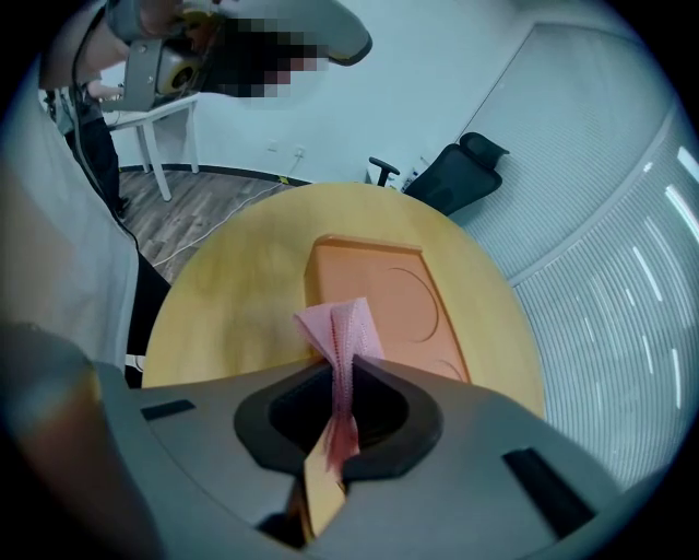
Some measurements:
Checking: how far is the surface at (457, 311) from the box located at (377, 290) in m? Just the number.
0.245
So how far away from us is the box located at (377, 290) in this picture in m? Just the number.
0.162
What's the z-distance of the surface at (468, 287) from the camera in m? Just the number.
0.365
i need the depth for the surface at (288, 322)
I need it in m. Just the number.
0.182
